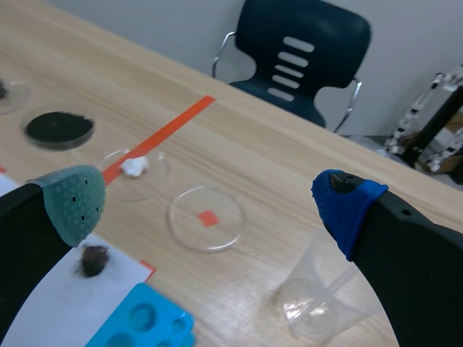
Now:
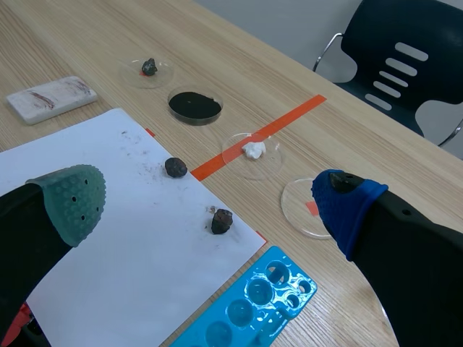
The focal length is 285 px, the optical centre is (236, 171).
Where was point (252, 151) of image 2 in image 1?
[131, 168]
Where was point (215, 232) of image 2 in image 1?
[89, 274]
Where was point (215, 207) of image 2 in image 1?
[86, 245]
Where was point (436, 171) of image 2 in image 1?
[327, 155]
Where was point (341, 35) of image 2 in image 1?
[233, 33]
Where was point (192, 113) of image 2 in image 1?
[57, 136]
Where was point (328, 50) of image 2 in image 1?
[224, 50]
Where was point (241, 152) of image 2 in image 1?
[120, 172]
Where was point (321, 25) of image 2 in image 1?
[213, 26]
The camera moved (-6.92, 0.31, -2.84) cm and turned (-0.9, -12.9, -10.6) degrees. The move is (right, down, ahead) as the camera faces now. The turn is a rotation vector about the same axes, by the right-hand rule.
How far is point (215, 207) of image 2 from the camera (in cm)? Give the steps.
Match in image 1: (86, 245)
Lens distortion: small
Without the rotation = (86, 245) rotated by (0.9, 12.9, 10.6) degrees = (151, 213)
Shift in x = 151 - 215 = -64 px
Pixels from centre = 151 - 236 = -85 px
Depth = (focal length * move right - pixels from centre * move ahead) / shift = (285 * (-6.92) - (-85) * (-2.84)) / (-64) = (-1972.2 - 241.4) / (-64) = -2213.6 / (-64) = 34.6 cm
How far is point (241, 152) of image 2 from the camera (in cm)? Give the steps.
Match in image 1: (120, 172)
Lens distortion: small
Without the rotation = (120, 172) rotated by (0.9, 12.9, 10.6) degrees = (191, 153)
Shift in x = 191 - 241 = -50 px
Pixels from centre = 191 - 236 = -45 px
Depth = (focal length * move right - pixels from centre * move ahead) / shift = (285 * (-6.92) - (-45) * (-2.84)) / (-50) = (-1972.2 - 127.8) / (-50) = -2100 / (-50) = 42.0 cm
